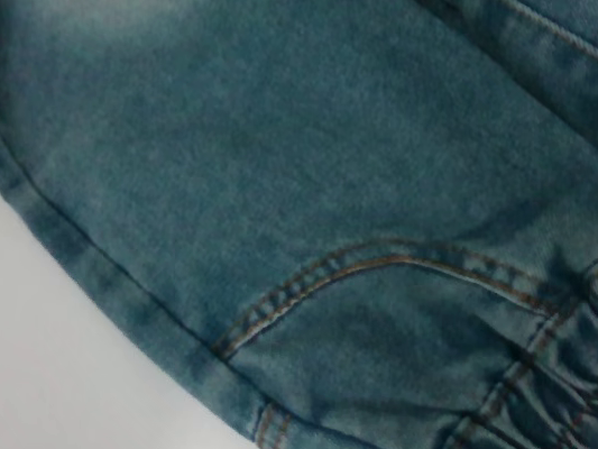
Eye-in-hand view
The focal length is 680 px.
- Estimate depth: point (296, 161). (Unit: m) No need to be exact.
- 0.27 metres.
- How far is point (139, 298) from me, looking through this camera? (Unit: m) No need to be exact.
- 0.27 metres.
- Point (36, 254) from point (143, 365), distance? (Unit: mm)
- 70 millimetres.
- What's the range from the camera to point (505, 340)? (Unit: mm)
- 235 millimetres.
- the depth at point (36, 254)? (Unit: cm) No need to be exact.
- 29 centimetres.
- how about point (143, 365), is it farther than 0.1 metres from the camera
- Yes.
